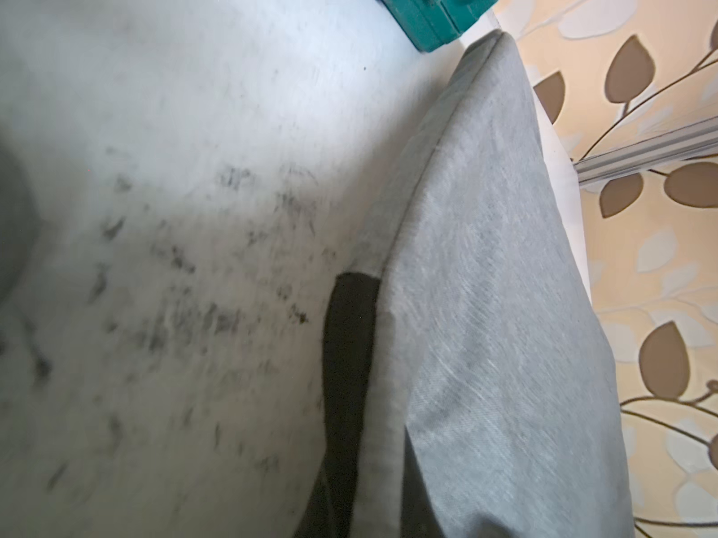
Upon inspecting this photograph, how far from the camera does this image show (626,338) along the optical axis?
482 millimetres

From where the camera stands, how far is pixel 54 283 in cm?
6.8

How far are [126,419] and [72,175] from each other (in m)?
0.055

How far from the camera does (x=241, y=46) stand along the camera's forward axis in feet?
0.340

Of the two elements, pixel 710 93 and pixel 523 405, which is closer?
pixel 523 405

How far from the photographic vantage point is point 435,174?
4.72 inches

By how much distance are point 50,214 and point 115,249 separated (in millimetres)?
13

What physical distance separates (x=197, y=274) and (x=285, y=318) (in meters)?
0.030

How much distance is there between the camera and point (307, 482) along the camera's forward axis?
10.2cm

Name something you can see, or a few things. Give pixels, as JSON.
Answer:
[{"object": "black strap", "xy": [348, 349]}]

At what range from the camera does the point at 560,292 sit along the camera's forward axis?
0.791 feet

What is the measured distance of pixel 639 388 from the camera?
457 millimetres

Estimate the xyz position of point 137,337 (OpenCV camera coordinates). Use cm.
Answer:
(-5.5, 1.6, 7.7)

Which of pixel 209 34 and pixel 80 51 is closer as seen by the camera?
pixel 80 51

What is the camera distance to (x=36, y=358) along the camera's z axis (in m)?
0.065

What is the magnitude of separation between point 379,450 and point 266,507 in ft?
0.154

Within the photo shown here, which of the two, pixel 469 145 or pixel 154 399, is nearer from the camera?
pixel 154 399

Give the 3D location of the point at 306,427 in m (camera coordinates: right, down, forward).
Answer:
(-0.018, 0.051, 0.105)
